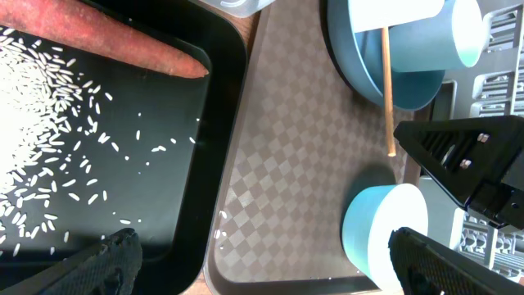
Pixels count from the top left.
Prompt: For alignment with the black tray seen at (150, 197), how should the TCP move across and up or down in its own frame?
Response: 3.2 inches left; 1.7 inches down

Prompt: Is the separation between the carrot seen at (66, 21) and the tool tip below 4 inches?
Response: no

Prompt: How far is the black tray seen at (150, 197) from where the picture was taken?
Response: 7.4 inches

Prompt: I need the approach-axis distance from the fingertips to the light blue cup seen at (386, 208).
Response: 5.9 inches

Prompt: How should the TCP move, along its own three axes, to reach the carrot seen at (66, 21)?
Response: 4.1 inches left; 2.8 inches up; 3.4 inches forward

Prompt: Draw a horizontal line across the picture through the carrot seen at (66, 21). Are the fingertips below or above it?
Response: below

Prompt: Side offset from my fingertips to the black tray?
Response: 3.2 inches left

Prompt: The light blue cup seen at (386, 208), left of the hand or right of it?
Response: right

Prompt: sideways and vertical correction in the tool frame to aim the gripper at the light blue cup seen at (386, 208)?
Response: 5.0 inches right; 4.1 inches down

